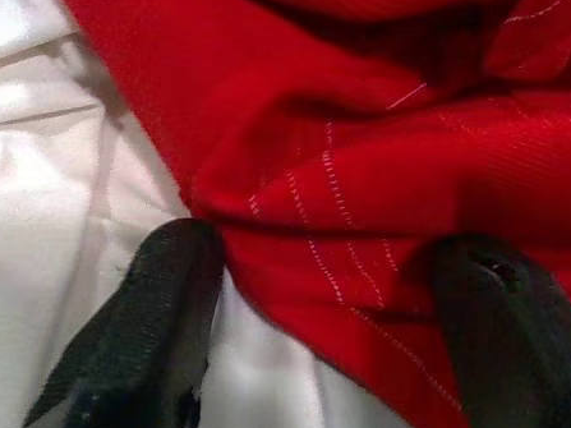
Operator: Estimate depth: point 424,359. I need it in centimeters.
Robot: 10.1 cm
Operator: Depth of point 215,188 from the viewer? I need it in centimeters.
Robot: 9.5 cm
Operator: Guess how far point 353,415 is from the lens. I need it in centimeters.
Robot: 10.2 cm
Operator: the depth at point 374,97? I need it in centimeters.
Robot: 9.8 cm
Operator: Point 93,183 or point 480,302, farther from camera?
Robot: point 93,183
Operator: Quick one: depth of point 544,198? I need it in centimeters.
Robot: 8.4 cm
